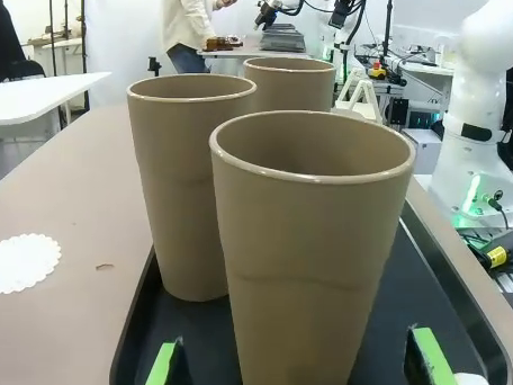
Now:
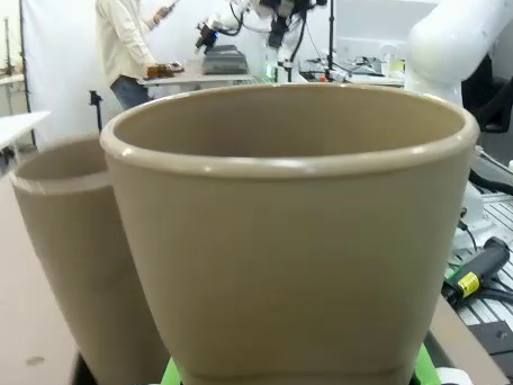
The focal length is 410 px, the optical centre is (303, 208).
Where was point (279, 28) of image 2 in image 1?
[342, 9]
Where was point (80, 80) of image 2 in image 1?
[139, 46]
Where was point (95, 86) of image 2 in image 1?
[154, 52]
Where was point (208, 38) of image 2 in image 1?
[268, 16]
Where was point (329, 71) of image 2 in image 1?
[383, 57]
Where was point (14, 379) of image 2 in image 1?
[83, 280]
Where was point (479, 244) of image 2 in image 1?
[511, 225]
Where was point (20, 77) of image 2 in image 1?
[77, 40]
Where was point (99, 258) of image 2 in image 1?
[196, 158]
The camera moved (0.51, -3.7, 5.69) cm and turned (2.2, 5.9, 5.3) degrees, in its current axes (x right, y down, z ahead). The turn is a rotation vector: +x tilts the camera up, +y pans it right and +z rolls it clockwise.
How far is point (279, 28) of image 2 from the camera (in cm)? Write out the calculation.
Match in image 1: (342, 9)
Lens distortion: too large to triangulate
Estimated depth ≈ 67.2 cm
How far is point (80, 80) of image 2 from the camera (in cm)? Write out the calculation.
Match in image 1: (139, 46)
Lens distortion: too large to triangulate
Estimated depth ≈ 234.3 cm
